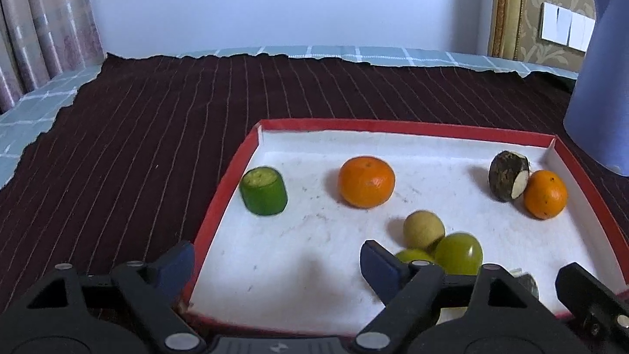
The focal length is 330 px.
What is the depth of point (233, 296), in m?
0.19
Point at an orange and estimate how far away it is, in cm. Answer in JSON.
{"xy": [367, 179], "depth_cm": 23.2}
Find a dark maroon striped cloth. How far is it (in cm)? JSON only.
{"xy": [128, 167], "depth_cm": 31.5}
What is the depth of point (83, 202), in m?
0.28
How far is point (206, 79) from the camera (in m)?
0.48
